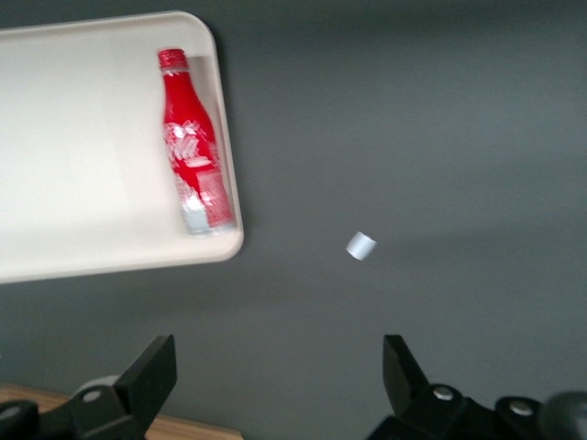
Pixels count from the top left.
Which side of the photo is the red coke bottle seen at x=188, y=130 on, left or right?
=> left
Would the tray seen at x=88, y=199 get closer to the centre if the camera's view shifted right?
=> no
